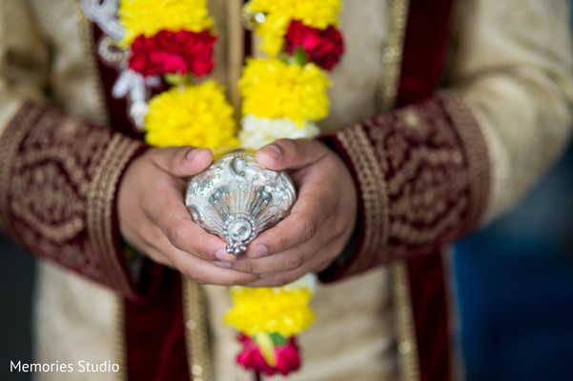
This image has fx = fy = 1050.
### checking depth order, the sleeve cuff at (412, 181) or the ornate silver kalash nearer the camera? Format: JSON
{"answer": "ornate silver kalash"}

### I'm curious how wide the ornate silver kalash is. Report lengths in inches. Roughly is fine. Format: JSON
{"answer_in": 3}

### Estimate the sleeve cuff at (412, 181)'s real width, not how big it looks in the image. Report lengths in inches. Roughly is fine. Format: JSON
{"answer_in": 6}

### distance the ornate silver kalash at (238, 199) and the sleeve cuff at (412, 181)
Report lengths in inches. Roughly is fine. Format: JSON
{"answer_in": 8}

